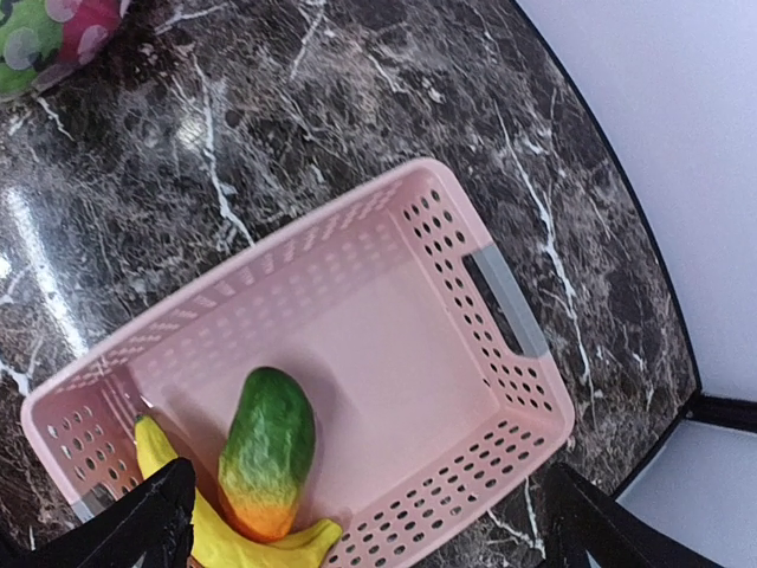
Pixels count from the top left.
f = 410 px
relative position of the yellow banana wrt fingertips in gripper coords
A: 0.089 metres to the left, then 0.139 metres up, then 0.047 metres forward B: 0.089 metres to the right, then 0.139 metres up, then 0.047 metres forward C: 0.089 metres to the right, then 0.139 metres down, then 0.047 metres forward D: 0.089 metres to the left, then 0.139 metres down, then 0.047 metres forward
=> D
Can you tell how far the basket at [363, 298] is from the camera?
A: 0.145 metres B: 0.295 metres
=> B
By how much, and which way, is the basket off to the side of the gripper? Give it in m.
=> 0.004 metres to the left.
